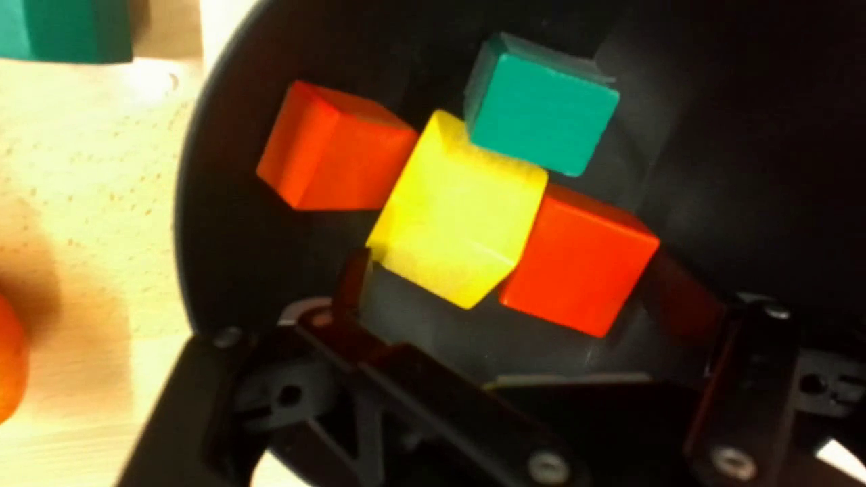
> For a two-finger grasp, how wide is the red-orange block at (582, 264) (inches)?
~1.5 inches
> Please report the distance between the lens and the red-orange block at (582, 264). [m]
~0.154 metres
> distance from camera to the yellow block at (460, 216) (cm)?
~14.6 centimetres
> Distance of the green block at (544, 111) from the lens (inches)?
~5.0 inches
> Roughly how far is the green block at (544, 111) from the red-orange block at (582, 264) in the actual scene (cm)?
~5.1 centimetres
